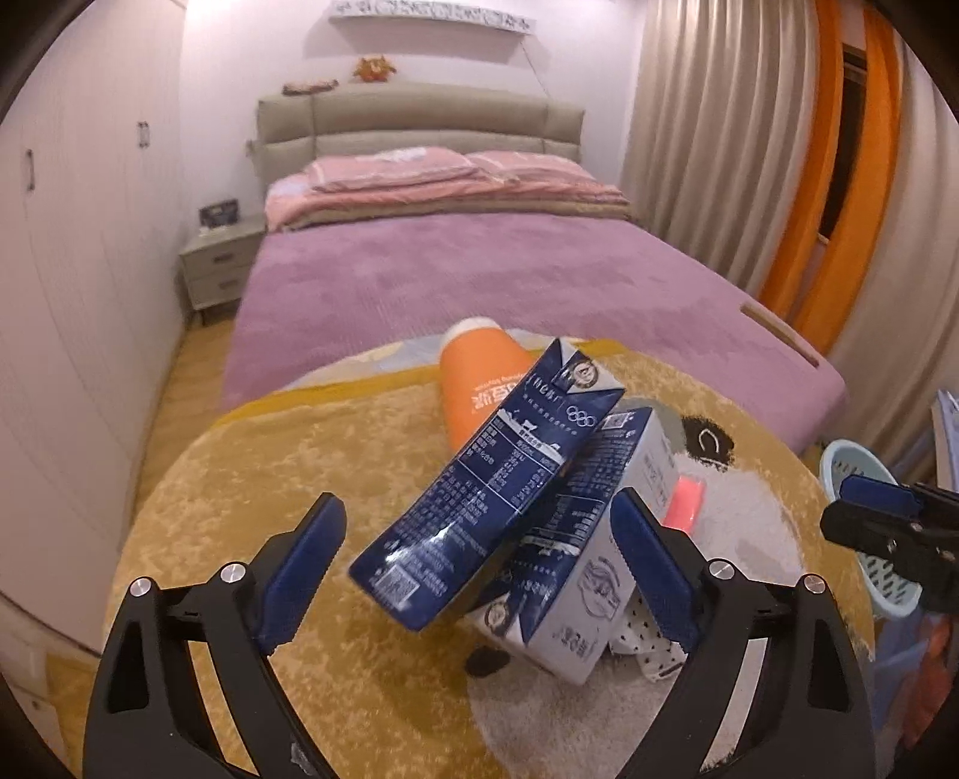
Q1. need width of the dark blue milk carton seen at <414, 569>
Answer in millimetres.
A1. About 33 millimetres.

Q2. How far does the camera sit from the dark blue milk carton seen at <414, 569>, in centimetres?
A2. About 12.5 centimetres.

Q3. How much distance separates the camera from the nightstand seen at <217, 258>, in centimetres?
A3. About 139.1 centimetres.

